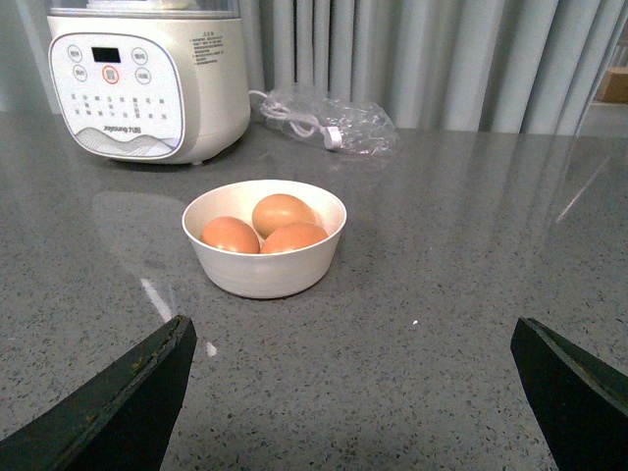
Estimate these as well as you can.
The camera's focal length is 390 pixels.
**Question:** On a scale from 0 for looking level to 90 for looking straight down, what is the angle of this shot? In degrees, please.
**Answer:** about 30°

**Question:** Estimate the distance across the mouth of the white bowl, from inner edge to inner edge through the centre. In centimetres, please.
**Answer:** about 11.1 cm

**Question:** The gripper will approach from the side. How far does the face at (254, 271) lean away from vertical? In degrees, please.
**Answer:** about 16°

